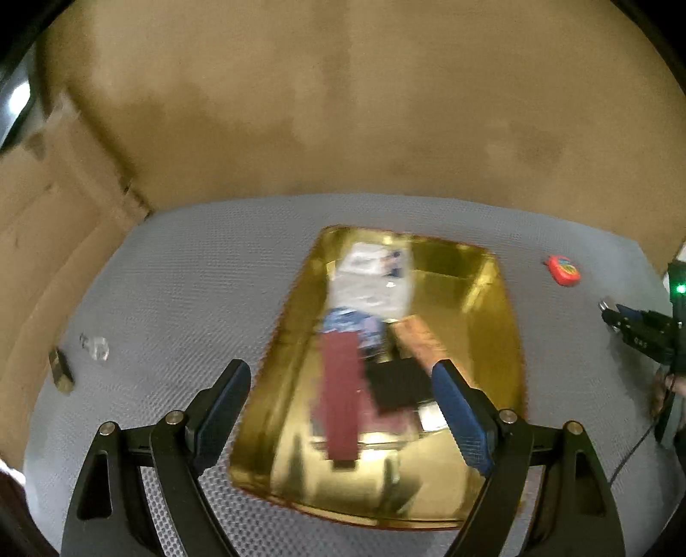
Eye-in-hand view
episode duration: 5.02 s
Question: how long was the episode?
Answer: The episode lasted 5.02 s.

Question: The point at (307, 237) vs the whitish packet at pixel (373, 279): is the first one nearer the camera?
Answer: no

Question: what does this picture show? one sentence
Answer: It shows a black two-fingered gripper in front of a gold-coloured tray of mixed small objects on a grey surface.

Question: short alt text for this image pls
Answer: Gripper over a gold tray of assorted items

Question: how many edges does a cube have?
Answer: 12 edges

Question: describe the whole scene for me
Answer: A shiny gold tray holding a mix of small items, including a dark red strip, a black piece and a whitish packet, sits on a grey textured surface. A few small objects lie outside the tray, and brown panels stand behind and to the left. Black gripper fingers reach in from the bottom, and another dark device with a green light is at the right edge.

